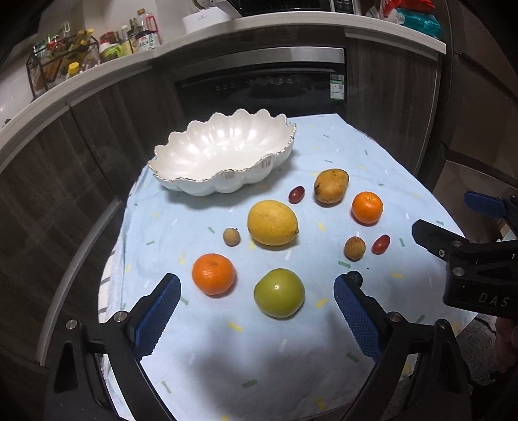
[request] The green fruit located at (279, 293) width? In metres, please.
[reply] 0.046 m
[request] Find the distance between the black built-in appliance located at (259, 87) and the camera. In metres, please.
[reply] 0.535 m
